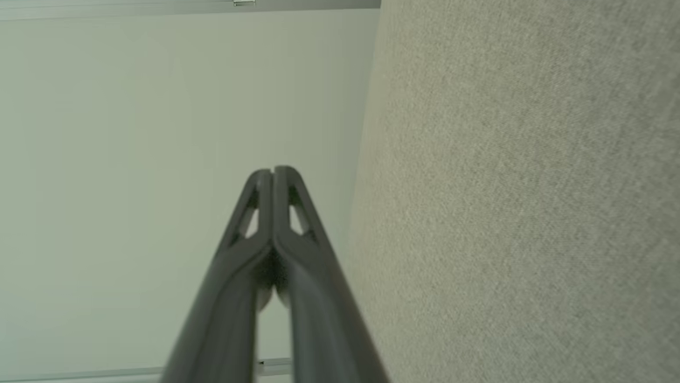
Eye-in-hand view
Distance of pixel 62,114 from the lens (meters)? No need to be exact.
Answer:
0.68 m
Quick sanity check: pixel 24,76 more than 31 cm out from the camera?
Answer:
yes
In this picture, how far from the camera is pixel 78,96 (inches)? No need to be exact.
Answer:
26 in
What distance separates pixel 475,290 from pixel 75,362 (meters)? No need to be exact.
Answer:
1.18 m
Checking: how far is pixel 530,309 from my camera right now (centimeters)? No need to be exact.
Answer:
22 cm
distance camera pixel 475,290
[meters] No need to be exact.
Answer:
0.26 m
